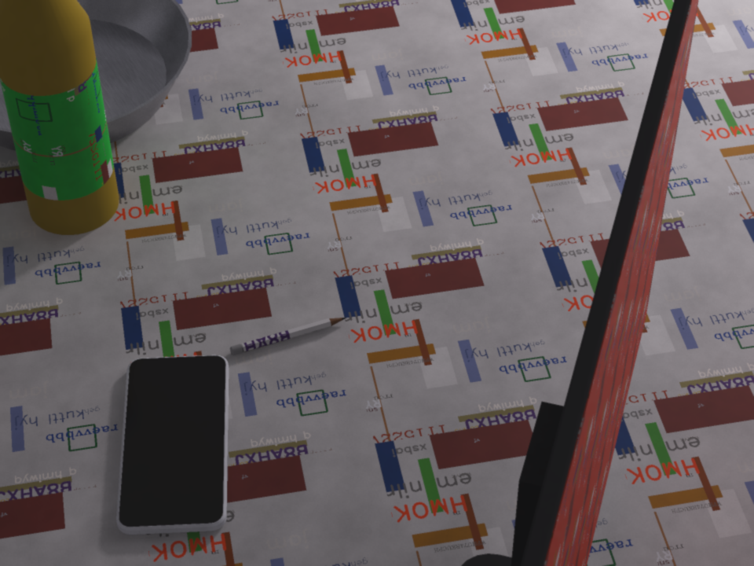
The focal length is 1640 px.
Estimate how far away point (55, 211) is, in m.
1.345
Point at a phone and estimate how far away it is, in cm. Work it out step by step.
Location: (174, 446)
Edges: (122, 444), (227, 445)
Size in the image = √((227 - 122)² + (445 - 444)²) = 105 px
Actual size ≈ 7.7 cm
Depth = focal length × actual size / size in the image = 1640 × 7.7 / 105 = 120.3 cm
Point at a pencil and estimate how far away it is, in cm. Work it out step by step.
Location: (283, 336)
Edges: (230, 351), (345, 318)
Size in the image = √((345 - 230)² + (351 - 318)²) = 120 px
Actual size ≈ 9.5 cm
Depth = focal length × actual size / size in the image = 1640 × 9.5 / 120 = 129.8 cm
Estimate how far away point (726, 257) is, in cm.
134.2
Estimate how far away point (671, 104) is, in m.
0.881
